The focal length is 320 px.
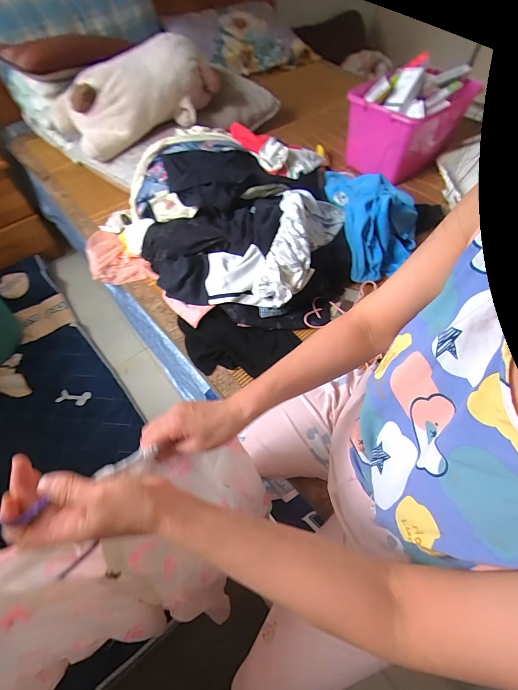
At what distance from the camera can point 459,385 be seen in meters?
0.283

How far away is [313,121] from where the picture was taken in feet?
4.106

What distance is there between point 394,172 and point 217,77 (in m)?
0.638

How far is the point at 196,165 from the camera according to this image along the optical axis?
785mm

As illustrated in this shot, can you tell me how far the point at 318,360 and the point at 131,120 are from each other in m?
0.976

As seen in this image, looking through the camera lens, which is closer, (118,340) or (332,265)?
(332,265)

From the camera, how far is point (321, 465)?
564 mm

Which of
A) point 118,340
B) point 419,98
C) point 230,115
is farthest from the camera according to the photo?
point 118,340

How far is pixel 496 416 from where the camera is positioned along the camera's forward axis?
0.240 meters

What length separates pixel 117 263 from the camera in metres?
0.860

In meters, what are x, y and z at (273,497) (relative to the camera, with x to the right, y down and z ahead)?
(0.030, 0.323, 0.686)

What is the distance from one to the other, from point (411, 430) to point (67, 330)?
1.338m

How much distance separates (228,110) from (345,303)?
82.1cm

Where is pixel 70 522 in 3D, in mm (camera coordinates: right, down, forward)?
(-157, 147, 269)

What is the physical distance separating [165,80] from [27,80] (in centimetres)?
38.8

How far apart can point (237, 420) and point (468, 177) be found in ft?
3.298

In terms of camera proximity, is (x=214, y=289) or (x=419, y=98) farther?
(x=419, y=98)

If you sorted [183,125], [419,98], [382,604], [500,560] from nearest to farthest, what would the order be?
[500,560] < [382,604] < [419,98] < [183,125]

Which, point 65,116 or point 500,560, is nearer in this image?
point 500,560

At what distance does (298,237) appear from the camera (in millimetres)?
706

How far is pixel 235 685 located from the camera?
544 mm

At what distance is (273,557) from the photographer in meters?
0.277

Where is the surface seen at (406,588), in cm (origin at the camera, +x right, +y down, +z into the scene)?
(11.8, 19.5, 25.9)
